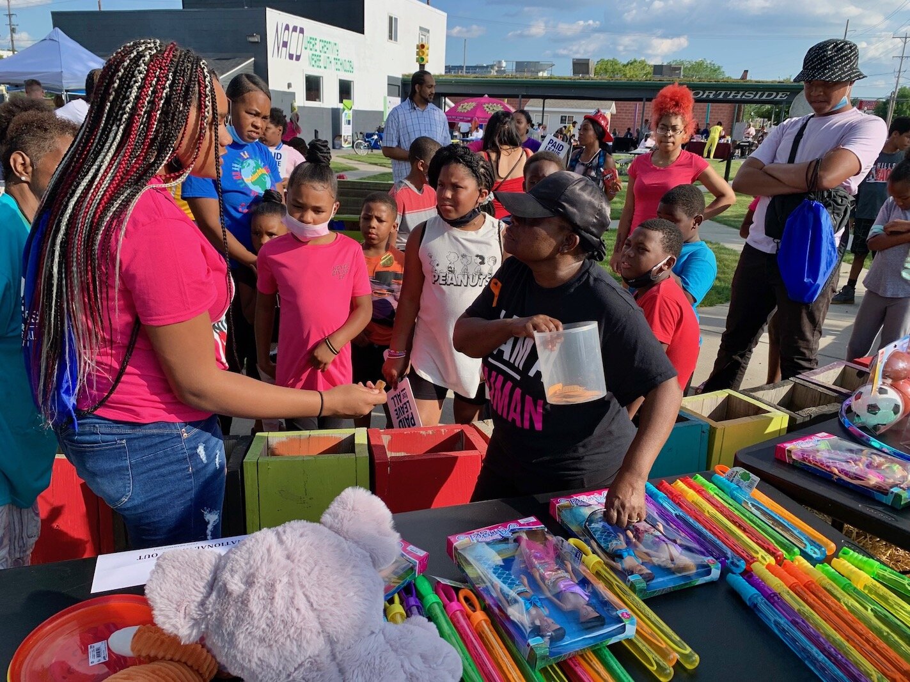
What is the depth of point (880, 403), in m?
2.057
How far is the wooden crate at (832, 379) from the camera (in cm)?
305.1
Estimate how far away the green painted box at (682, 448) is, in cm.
260.9
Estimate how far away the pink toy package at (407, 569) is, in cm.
127.5
